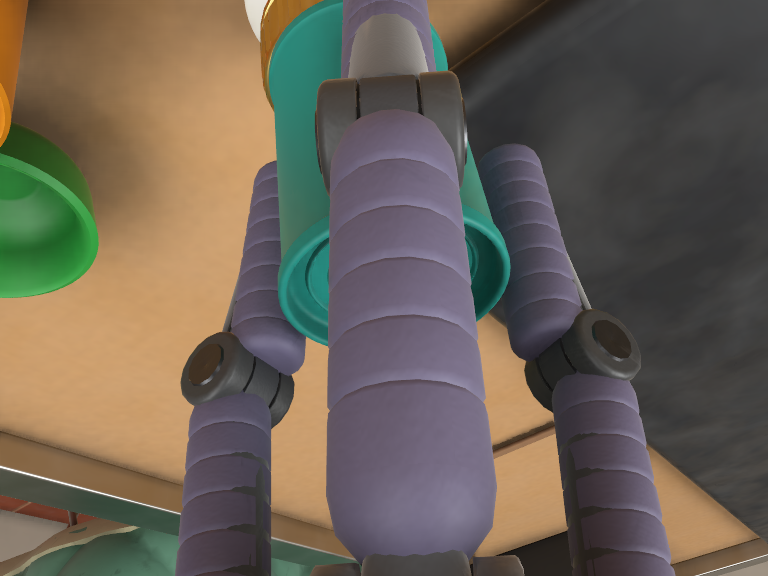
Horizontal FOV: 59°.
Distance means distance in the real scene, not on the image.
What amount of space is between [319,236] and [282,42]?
0.180 ft

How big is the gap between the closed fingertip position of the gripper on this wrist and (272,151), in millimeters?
111

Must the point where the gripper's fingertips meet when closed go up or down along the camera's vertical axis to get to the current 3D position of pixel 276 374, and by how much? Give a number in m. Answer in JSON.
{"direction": "down", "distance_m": 0.041}

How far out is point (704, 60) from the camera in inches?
7.99

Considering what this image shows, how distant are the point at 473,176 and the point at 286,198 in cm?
3.1

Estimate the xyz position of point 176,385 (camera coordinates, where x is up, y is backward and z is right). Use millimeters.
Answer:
(-49, -336, -104)

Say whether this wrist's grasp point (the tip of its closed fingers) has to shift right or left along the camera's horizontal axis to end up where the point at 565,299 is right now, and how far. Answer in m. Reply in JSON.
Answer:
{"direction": "right", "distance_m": 0.030}

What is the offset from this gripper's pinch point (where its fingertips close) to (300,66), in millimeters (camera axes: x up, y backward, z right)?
(15, 8, -17)

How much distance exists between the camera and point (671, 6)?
18.7 centimetres

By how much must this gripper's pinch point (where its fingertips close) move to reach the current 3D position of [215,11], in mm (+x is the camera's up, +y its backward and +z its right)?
(53, -59, -50)

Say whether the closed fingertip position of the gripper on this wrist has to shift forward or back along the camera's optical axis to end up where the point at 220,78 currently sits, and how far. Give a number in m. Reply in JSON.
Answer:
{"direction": "forward", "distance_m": 0.076}

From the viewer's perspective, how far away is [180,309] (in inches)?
11.43

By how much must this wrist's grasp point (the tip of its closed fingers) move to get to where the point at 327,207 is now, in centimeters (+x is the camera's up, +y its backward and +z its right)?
(-1.3, 3.1, -1.0)

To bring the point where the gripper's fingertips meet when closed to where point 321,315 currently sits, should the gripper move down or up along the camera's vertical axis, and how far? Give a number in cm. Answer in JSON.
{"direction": "down", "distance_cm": 3.0}

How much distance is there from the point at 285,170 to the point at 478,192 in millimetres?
33

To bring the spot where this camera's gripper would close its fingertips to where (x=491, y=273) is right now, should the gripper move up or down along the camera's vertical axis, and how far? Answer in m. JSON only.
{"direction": "down", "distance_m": 0.023}

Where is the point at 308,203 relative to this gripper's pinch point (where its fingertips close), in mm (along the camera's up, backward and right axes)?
(-12, 28, -14)

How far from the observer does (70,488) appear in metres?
0.364

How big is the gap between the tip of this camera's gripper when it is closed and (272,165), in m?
0.029

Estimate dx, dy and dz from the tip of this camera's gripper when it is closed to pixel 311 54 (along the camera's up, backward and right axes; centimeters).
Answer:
(1.7, 0.8, -1.5)
